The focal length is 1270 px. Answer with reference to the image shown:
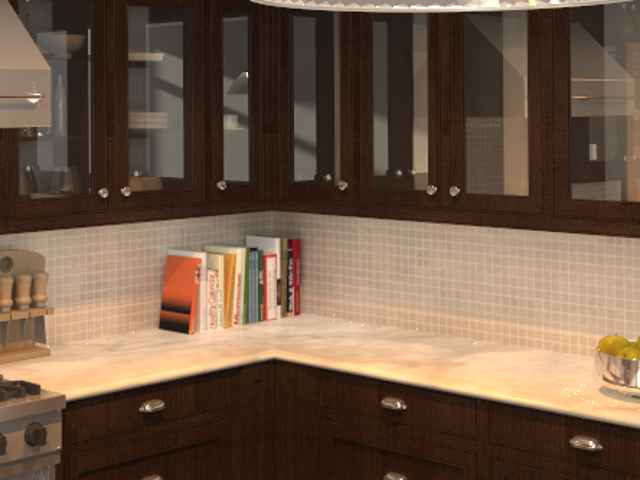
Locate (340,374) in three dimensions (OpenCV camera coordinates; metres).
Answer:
(0.06, 0.42, 4.16)

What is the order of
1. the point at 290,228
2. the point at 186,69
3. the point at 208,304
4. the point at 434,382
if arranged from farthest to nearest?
the point at 290,228 > the point at 208,304 > the point at 186,69 > the point at 434,382

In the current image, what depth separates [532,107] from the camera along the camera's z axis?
155 inches

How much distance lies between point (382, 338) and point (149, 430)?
98 cm

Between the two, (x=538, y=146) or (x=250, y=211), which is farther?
(x=250, y=211)

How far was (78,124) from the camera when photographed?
4.05m

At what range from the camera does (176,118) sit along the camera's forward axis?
4362 millimetres

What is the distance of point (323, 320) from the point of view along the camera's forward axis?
4.91 meters

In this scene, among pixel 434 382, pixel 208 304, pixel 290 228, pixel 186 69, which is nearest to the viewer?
pixel 434 382

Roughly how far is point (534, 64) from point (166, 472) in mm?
1701

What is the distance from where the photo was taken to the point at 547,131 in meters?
3.91

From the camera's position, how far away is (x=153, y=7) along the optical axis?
4246mm

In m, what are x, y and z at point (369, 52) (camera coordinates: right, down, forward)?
(0.17, -0.64, 4.35)

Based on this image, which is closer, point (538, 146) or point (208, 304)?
point (538, 146)

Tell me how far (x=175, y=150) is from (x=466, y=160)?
1001 mm

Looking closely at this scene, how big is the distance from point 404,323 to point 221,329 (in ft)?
2.20

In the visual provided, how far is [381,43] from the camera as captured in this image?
432 centimetres

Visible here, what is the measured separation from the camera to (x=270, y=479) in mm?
4366

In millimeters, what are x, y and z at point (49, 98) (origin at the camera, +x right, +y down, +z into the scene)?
(-776, -404, 3602)

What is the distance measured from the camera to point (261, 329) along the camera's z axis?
4.72 metres

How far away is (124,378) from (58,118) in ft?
2.76

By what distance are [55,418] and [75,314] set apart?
88 cm

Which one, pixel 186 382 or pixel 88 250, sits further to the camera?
pixel 88 250
